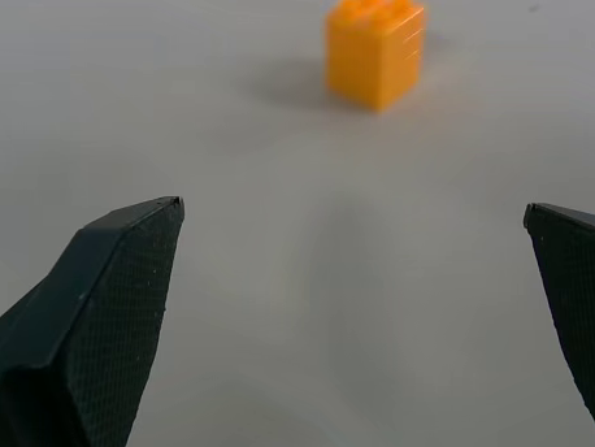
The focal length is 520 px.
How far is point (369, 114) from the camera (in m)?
0.22
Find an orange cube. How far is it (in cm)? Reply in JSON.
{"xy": [374, 46], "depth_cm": 21.1}
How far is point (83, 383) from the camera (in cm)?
6.1
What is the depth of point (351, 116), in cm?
22.2
